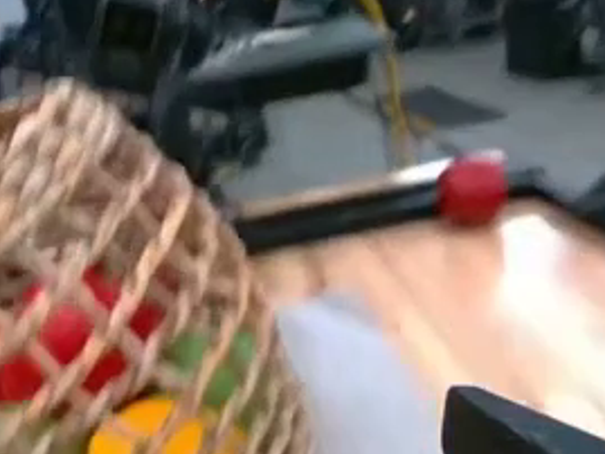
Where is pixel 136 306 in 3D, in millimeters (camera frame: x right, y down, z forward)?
(-62, 29, 262)

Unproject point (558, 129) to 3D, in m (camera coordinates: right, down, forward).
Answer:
(1.305, -0.499, 4.207)

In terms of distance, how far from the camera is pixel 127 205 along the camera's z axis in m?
0.278

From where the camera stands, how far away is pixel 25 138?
0.853 feet

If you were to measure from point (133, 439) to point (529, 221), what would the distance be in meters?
0.565

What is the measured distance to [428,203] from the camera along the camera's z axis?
784mm

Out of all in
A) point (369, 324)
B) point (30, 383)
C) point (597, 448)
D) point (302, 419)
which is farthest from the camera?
point (369, 324)

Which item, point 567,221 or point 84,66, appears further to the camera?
point 567,221

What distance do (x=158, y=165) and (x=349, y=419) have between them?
0.227 meters

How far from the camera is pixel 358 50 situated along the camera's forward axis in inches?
42.09

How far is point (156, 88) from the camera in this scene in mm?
524

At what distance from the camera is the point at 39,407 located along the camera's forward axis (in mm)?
224

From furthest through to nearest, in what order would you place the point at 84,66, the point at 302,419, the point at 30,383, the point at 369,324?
the point at 369,324
the point at 84,66
the point at 302,419
the point at 30,383

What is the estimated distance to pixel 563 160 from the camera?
3.671 meters

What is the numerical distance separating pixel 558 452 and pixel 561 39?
558.5 cm

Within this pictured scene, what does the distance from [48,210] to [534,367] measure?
0.353 m

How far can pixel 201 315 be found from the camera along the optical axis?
0.293 meters

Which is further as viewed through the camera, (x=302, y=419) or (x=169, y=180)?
(x=302, y=419)

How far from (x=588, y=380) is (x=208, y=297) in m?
0.278

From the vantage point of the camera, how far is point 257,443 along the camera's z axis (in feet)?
1.007

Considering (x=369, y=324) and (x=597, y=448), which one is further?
(x=369, y=324)

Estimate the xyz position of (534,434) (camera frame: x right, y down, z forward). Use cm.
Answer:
(2.7, 2.5, 9.2)

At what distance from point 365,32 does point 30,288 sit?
3.238ft
